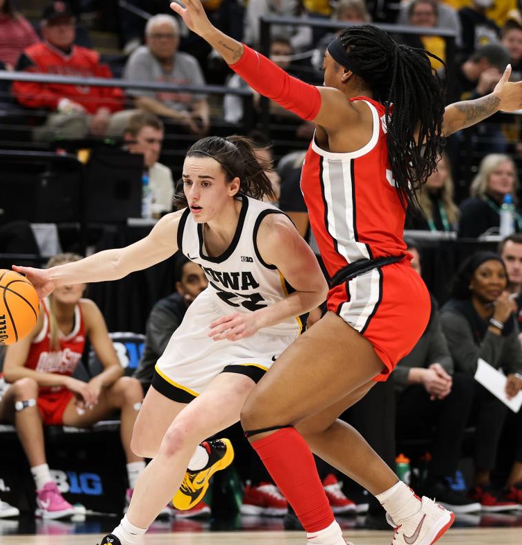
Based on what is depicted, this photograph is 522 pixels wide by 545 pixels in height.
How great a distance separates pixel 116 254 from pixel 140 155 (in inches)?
267

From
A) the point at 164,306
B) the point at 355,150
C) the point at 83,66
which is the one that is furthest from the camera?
the point at 83,66

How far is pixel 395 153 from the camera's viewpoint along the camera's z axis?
25.6ft

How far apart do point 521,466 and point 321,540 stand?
6804 millimetres

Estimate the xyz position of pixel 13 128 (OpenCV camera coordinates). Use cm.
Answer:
(-171, -99, 1668)

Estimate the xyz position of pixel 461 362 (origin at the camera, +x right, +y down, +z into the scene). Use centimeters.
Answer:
(120, 54, 1446)

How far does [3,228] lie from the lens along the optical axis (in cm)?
1437

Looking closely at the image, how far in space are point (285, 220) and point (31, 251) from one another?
235 inches

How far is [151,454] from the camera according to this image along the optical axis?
8.93 meters

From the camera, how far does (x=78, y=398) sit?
1309 centimetres

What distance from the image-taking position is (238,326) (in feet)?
25.6

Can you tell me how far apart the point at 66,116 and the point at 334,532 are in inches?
362

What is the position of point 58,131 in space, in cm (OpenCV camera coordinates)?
(-140, -98, 1676)

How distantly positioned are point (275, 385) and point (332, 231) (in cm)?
58

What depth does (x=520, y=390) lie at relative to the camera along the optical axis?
572 inches

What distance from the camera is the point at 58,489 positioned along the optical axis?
12.7 meters

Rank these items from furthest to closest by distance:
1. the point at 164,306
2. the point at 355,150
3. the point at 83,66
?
the point at 83,66
the point at 164,306
the point at 355,150

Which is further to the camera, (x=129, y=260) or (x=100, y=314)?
(x=100, y=314)

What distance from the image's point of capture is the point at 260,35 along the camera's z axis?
58.1 ft

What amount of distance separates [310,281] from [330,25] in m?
9.22

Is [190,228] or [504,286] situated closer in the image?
[190,228]

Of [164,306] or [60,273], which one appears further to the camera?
[164,306]

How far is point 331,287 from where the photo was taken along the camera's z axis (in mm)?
8024
